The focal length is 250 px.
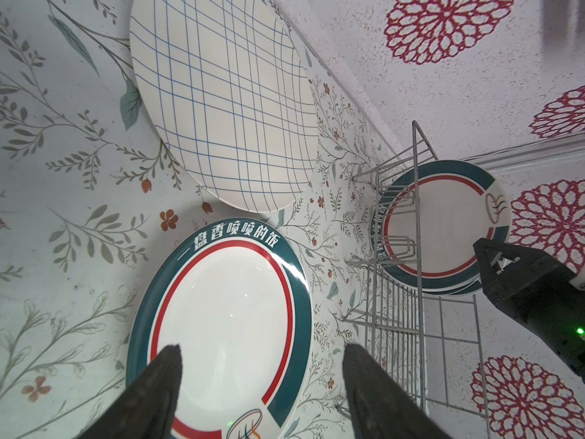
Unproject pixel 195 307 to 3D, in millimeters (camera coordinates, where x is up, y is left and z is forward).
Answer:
(-71, 84, 203)

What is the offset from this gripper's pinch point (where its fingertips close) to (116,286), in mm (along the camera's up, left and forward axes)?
(5, 114, 65)

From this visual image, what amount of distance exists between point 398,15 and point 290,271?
40.7 centimetres

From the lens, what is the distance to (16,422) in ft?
0.389

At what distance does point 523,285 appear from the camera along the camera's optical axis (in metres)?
0.268

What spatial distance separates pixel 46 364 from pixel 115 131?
148 millimetres

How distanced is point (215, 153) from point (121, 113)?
8.1 cm

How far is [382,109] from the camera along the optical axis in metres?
0.591

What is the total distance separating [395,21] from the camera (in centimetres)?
40.6

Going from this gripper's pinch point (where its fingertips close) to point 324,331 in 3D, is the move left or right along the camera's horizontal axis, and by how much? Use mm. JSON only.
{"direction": "right", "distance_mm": 52}

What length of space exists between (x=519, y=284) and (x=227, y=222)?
29.5 cm

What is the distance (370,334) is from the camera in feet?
1.453

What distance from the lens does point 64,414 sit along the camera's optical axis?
0.133 metres

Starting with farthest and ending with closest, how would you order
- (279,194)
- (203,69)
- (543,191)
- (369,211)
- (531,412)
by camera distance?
1. (543,191)
2. (531,412)
3. (369,211)
4. (279,194)
5. (203,69)

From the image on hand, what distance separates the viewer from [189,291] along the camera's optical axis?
20.0 cm

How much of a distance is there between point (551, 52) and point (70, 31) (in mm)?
659

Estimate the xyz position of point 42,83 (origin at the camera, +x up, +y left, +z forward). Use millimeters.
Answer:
(82, 161, 140)

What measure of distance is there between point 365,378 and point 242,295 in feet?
0.570

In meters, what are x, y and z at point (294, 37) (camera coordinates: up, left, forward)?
(0.251, 0.000, 0.361)

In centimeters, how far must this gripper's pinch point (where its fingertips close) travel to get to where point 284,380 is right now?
19.2

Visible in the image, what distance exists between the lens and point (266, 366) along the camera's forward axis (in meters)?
0.251

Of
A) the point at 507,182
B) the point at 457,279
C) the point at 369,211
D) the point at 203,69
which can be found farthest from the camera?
the point at 507,182

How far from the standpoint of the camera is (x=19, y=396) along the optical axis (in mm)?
120

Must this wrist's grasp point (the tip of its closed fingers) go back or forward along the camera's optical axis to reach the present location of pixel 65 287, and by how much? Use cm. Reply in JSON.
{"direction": "forward", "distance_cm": 4.5}

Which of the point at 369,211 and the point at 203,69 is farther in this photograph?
the point at 369,211

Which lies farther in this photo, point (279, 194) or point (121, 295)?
point (279, 194)

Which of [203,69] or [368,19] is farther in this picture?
[368,19]
